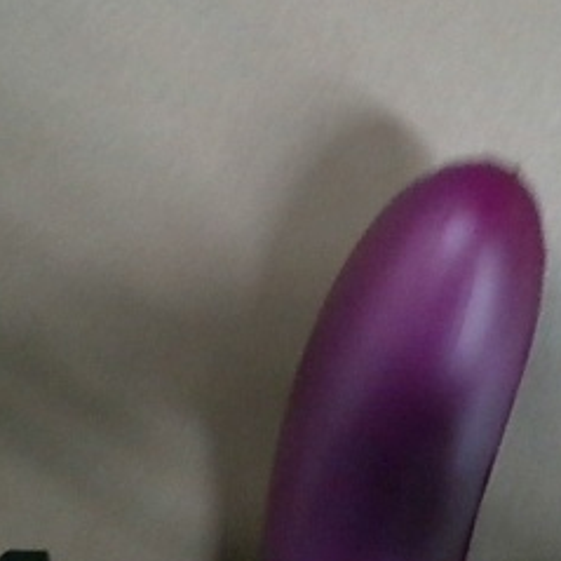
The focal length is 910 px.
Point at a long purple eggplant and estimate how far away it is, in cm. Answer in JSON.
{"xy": [411, 365], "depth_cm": 14.2}
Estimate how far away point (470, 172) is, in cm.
14.5
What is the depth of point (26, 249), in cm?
17.0
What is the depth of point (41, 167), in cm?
16.8
